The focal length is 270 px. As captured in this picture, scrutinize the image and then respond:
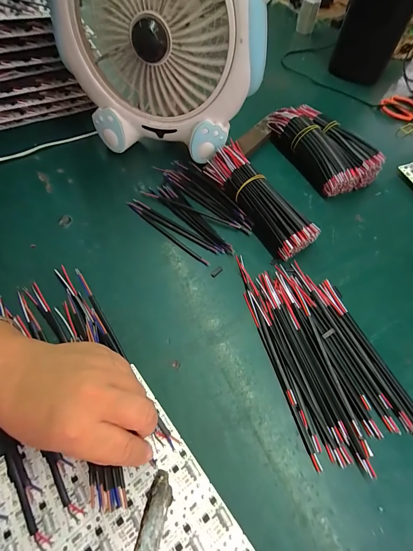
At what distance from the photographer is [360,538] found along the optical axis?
213 millimetres

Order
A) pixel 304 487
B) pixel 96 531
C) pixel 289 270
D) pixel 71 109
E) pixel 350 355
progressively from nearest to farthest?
pixel 96 531 → pixel 304 487 → pixel 350 355 → pixel 289 270 → pixel 71 109

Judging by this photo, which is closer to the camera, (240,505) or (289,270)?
(240,505)

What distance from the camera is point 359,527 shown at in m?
0.22

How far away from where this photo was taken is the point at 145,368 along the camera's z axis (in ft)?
0.88

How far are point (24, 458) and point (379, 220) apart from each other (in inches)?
18.75

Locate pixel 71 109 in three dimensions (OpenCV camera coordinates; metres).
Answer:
(-0.232, -0.285, 0.471)

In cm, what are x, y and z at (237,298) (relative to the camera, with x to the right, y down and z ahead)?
(3.5, 2.6, 31.0)

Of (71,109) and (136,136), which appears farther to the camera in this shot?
(71,109)

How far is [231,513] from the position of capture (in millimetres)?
216

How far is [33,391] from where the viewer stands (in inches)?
7.12

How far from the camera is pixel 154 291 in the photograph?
31.4cm

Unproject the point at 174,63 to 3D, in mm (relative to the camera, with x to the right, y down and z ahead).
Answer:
(-38, -250, 325)

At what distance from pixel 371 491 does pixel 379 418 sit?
2.31 inches

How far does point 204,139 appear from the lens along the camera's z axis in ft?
1.25

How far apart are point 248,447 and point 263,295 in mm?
149

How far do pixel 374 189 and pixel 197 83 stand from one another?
296 millimetres

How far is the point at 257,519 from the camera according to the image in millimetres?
215

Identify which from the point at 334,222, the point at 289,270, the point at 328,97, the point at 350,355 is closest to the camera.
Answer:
the point at 350,355

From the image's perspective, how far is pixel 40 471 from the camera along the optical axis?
8.66 inches

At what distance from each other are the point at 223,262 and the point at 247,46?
0.24 metres

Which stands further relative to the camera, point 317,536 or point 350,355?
point 350,355

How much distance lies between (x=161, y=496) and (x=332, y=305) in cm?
24.2
